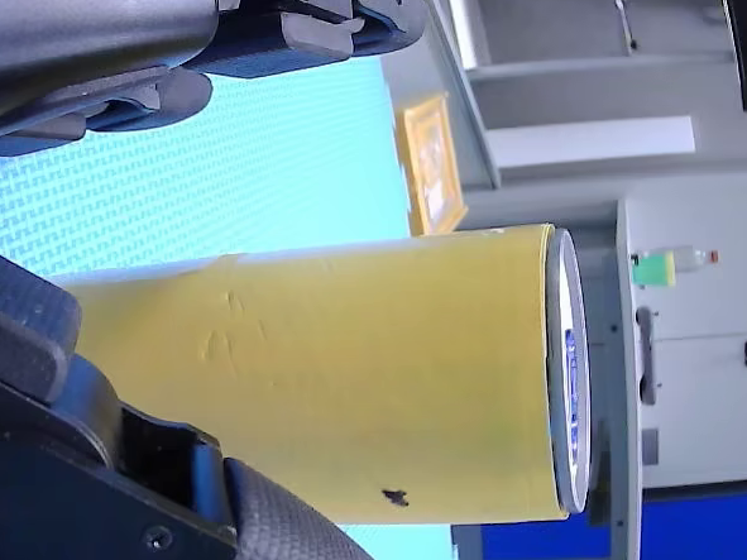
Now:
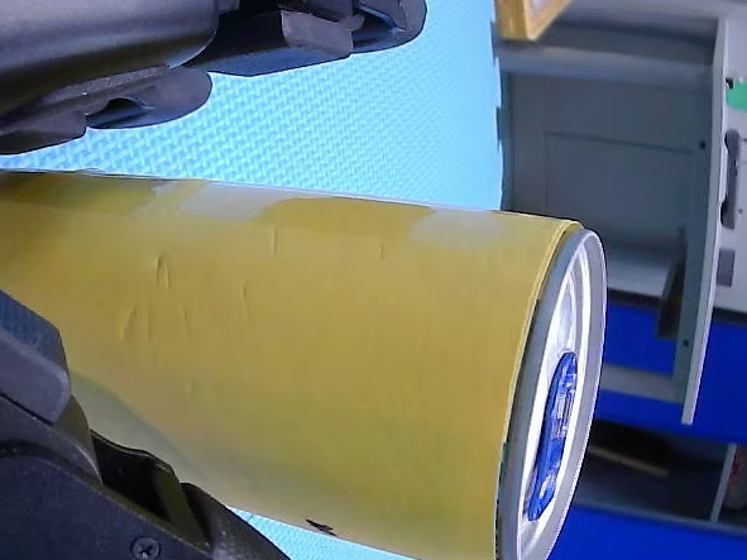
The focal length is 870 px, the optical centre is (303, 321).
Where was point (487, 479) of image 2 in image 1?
[536, 392]
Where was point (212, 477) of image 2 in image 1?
[293, 473]
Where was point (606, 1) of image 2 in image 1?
[502, 206]
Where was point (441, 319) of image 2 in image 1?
[476, 283]
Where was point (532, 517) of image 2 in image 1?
[570, 446]
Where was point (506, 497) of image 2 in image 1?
[552, 407]
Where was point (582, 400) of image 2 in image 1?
[579, 384]
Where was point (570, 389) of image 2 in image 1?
[573, 358]
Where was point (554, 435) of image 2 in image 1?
[571, 384]
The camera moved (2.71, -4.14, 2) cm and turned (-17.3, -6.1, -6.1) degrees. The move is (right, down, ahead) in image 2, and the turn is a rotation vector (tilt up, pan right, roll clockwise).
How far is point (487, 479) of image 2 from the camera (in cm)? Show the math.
In image 1: (536, 392)
Lens distortion: too large to triangulate
Depth by eye ≈ 10.0 cm
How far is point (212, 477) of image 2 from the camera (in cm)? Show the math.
In image 1: (293, 473)
Lens distortion: small
Corrected for the turn = (293, 473) rotated by (17.3, 6.1, 6.1) degrees = (384, 212)
Parallax in y = 212 - 477 = -265 px
Pixels from centre = 212 - 321 = -109 px
Depth = (focal length * move down - pixels from centre * move ahead) / parallax = (870 * (-4.14) - (-109) * 2) / (-265) = (-3601.8 - (-218)) / (-265) = -3383.8 / (-265) = 12.8 cm
